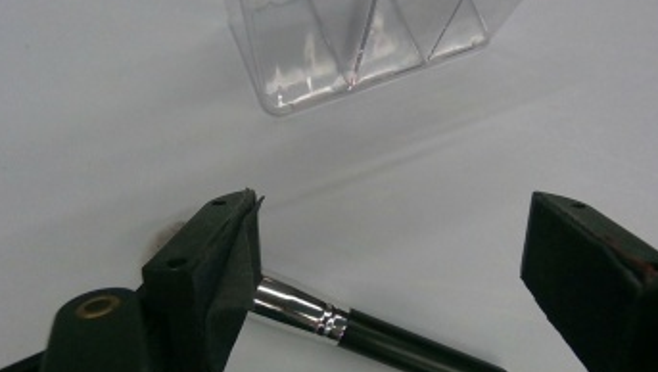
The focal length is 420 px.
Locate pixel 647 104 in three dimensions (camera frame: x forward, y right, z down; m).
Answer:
(0.223, 0.179, -0.046)

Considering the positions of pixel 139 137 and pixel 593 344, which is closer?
pixel 593 344

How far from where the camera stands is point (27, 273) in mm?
173

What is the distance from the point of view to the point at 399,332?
6.73 inches

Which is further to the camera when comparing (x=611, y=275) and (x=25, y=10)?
(x=25, y=10)

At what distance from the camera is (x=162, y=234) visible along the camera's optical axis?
18.2 centimetres

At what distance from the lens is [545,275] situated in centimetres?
8.8

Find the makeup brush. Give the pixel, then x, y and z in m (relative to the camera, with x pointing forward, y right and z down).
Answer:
(382, 342), at (0.168, 0.022, 0.065)

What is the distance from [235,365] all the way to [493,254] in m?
0.127

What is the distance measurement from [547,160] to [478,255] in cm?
6.5

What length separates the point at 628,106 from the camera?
222 mm

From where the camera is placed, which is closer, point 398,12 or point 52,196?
point 398,12

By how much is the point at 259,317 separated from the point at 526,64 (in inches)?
7.45

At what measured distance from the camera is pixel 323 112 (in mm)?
205

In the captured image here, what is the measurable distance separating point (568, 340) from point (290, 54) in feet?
0.410

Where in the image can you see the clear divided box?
(369,27)

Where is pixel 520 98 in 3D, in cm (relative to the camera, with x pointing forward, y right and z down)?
(21.6, 10.2, -4.6)

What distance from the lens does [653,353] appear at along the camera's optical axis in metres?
0.065

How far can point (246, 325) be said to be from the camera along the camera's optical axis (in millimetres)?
176
